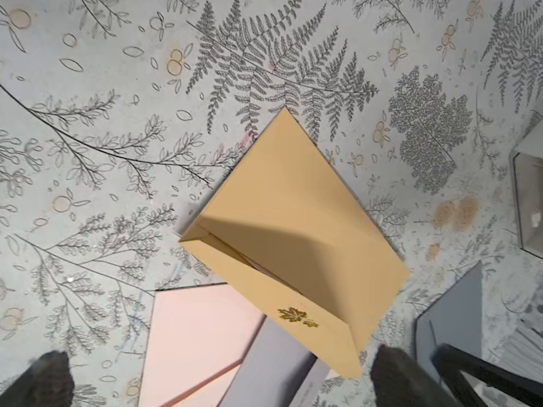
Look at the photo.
Measured along the approach axis, the fingertips are short of the envelope at (285,234) by 6.3 inches.
The envelope at (285,234) is positioned to the gripper's right.
